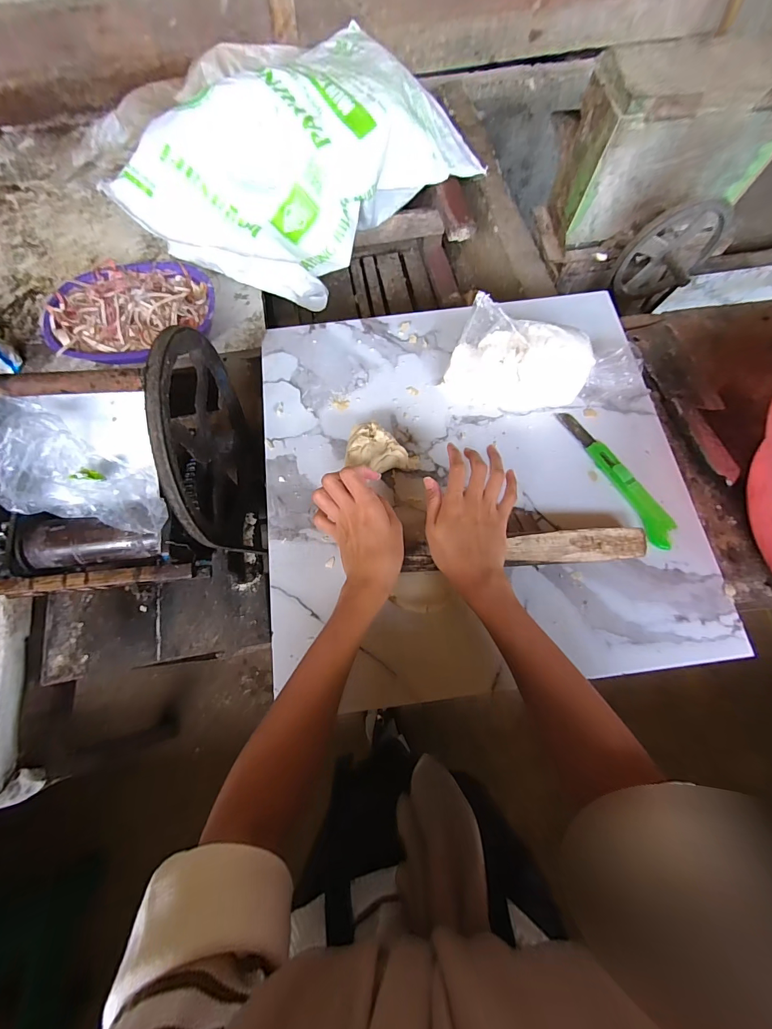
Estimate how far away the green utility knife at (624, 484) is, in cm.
46.2
